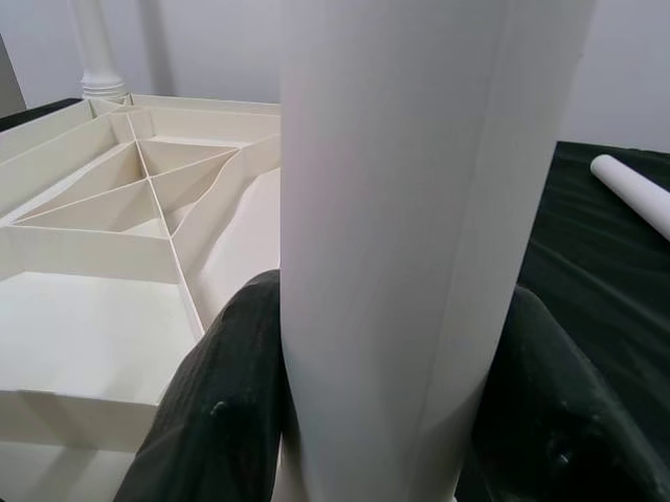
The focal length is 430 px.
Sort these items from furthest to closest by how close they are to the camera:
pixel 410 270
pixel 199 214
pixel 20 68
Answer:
pixel 20 68 > pixel 199 214 > pixel 410 270

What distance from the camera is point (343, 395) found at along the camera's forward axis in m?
0.06

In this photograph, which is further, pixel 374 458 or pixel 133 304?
pixel 133 304

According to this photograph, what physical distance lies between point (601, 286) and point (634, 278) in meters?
0.03

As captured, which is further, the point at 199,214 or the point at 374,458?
the point at 199,214

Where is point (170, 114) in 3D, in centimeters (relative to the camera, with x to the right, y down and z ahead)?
(-19.3, -15.7, 50.4)

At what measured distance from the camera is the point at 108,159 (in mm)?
372

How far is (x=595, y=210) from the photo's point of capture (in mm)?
380

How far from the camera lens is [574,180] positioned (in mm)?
440

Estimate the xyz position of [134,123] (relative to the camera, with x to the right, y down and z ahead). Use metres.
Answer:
(-0.231, -0.143, 0.493)

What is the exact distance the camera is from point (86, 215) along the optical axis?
0.30 meters

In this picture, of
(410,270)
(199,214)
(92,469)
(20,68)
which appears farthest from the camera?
(20,68)

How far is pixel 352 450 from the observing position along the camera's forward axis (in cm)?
6.4

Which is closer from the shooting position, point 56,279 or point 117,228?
point 56,279

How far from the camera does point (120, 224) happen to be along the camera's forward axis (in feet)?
1.03

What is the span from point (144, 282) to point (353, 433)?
0.698 ft

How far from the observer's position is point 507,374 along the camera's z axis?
2.41 inches

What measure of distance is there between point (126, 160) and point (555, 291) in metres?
0.37

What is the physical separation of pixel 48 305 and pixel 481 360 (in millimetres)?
237

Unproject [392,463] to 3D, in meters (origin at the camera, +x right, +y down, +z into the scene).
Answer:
(0.009, 0.033, 0.064)

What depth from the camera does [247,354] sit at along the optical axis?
0.199ft

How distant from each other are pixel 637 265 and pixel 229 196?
12.28 inches

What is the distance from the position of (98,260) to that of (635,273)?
0.35 metres
